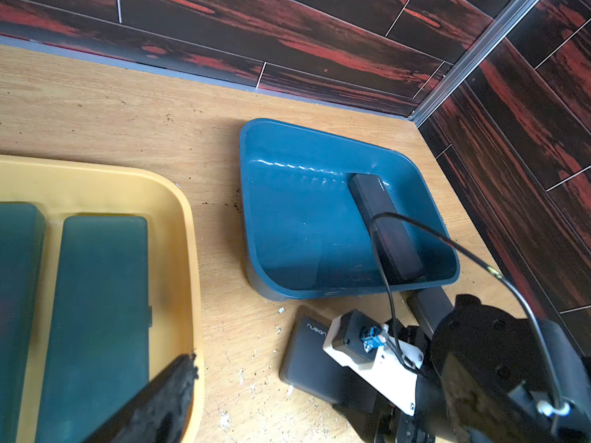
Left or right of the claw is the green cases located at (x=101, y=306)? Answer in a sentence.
With the gripper as reference, the green cases located at (x=101, y=306) sits to the left.

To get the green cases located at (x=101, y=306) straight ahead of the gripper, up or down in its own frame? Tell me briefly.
It's down.

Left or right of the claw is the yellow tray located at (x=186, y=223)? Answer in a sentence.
With the gripper as reference, the yellow tray located at (x=186, y=223) sits to the left.

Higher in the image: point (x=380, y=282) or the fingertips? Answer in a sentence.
Point (x=380, y=282) is higher in the image.

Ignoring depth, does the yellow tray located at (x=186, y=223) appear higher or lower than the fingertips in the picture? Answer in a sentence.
In the picture, the yellow tray located at (x=186, y=223) appears higher than the fingertips.

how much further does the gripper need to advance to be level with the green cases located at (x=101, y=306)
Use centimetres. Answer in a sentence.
Counting only the direction the gripper points, the green cases located at (x=101, y=306) is ahead of the jaw tips by 11.4 centimetres.

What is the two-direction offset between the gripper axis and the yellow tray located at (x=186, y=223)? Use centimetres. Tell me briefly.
Shift 12.3 centimetres to the left and 3.6 centimetres down.

